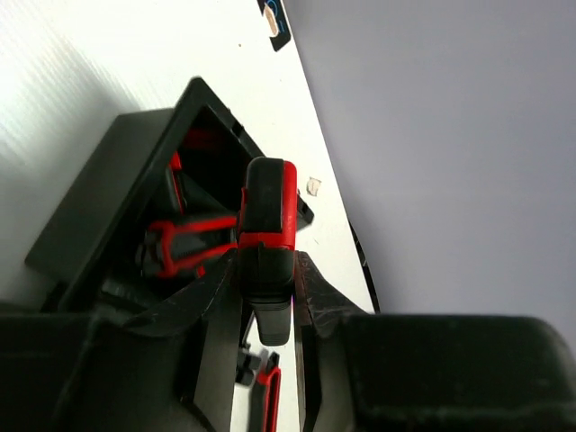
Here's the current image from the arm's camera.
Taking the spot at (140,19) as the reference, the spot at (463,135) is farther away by 14.7cm.
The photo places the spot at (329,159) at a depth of 44.8cm.
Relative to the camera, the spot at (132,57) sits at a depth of 22.0cm.
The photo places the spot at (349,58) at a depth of 35.5cm.
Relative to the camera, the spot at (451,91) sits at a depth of 33.9cm.
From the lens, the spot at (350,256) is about 53.7cm away.
